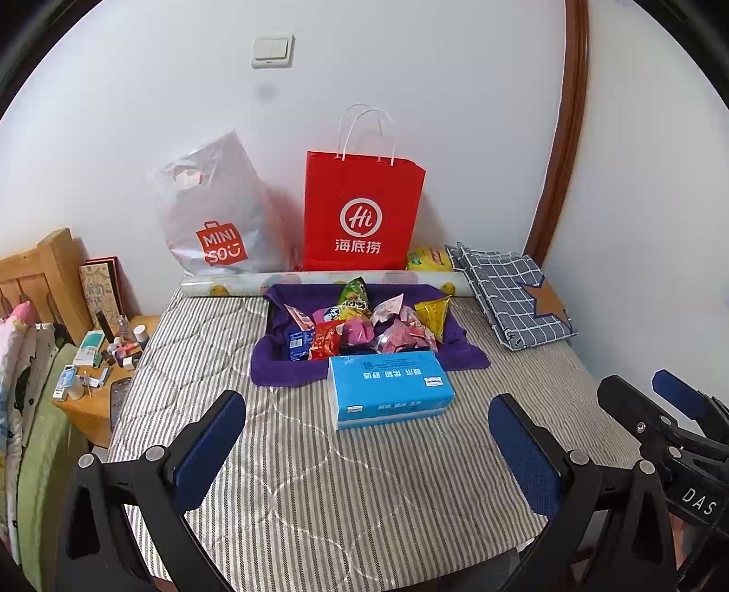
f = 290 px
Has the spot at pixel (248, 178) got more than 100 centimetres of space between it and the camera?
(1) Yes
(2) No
(2) No
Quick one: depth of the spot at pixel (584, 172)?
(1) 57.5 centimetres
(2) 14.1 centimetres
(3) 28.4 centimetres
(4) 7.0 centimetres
(1) 57.5 centimetres
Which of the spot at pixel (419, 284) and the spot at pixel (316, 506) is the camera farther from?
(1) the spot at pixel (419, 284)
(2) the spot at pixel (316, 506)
(1) the spot at pixel (419, 284)
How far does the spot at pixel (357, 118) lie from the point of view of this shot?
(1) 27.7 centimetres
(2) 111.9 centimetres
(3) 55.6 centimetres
(3) 55.6 centimetres
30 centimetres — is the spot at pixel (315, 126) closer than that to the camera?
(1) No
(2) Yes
(1) No
